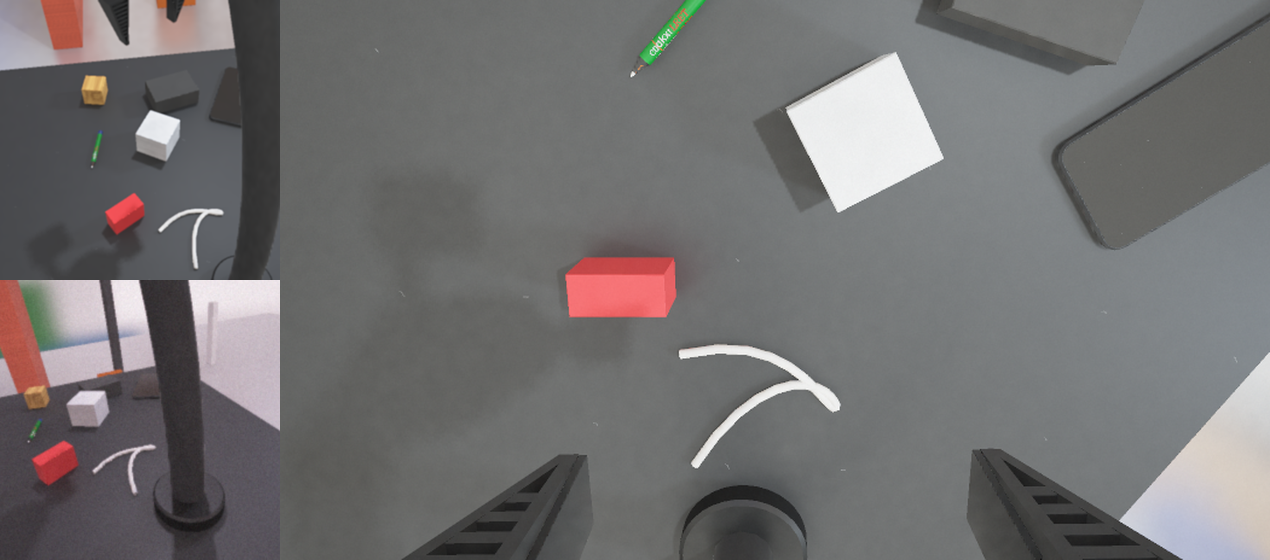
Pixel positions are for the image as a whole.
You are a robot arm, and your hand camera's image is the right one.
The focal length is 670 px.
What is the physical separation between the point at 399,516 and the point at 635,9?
1.281 feet

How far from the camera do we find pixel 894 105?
349 millimetres

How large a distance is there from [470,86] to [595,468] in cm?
26.3

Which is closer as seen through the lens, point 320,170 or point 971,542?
point 320,170

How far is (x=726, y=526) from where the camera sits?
1.511 feet

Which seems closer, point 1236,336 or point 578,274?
point 578,274

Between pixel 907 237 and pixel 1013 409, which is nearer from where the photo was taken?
pixel 907 237

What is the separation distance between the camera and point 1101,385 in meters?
0.449

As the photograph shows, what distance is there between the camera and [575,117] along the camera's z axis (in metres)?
0.403

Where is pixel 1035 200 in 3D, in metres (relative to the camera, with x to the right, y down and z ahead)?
(0.159, -0.049, 0.414)

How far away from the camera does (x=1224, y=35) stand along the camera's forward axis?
0.386 meters

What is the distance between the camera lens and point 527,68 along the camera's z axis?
39.5cm

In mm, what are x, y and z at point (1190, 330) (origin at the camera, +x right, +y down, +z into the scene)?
(269, 33, 438)

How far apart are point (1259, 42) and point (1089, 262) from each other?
0.149 metres

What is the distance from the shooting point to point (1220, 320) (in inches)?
17.15

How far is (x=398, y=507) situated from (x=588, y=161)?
0.961 ft

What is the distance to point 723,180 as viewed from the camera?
41.3cm

